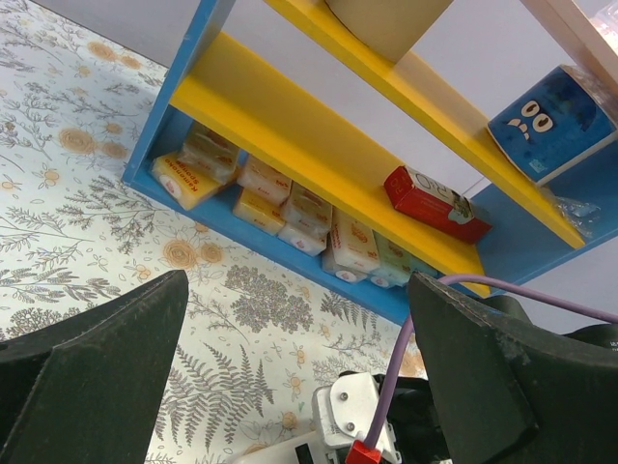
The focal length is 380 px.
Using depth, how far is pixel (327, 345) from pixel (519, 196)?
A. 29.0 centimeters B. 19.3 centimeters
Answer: A.
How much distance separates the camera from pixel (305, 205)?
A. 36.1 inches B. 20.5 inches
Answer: B.
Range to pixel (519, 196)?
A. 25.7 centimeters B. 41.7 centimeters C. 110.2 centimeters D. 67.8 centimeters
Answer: B.
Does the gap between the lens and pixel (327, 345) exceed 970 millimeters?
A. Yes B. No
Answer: B.
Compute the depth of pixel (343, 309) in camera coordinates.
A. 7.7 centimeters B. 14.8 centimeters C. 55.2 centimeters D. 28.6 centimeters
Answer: C.
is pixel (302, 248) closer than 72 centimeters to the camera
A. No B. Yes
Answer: B.
